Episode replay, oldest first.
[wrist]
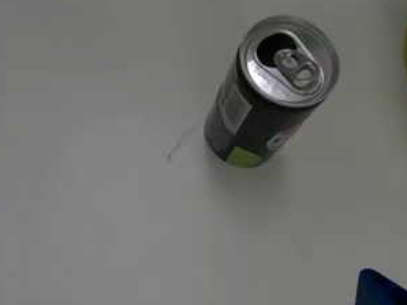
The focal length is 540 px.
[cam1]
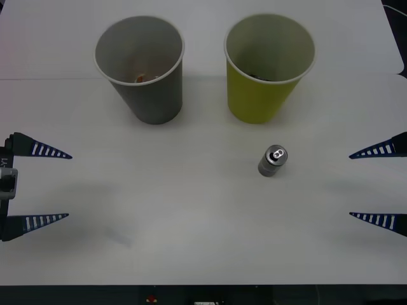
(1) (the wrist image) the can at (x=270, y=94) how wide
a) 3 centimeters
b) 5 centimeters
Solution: b
